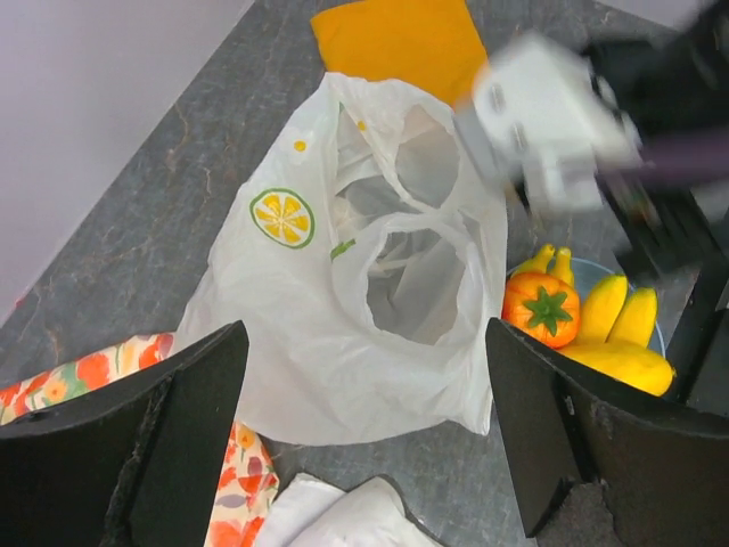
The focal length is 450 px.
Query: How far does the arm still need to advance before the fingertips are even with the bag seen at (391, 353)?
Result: 0.078 metres.
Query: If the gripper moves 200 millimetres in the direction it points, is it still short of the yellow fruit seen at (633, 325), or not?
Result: No.
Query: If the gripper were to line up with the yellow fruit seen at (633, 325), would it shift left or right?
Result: Right.
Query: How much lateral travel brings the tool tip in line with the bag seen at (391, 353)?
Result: 0.016 metres to the right.
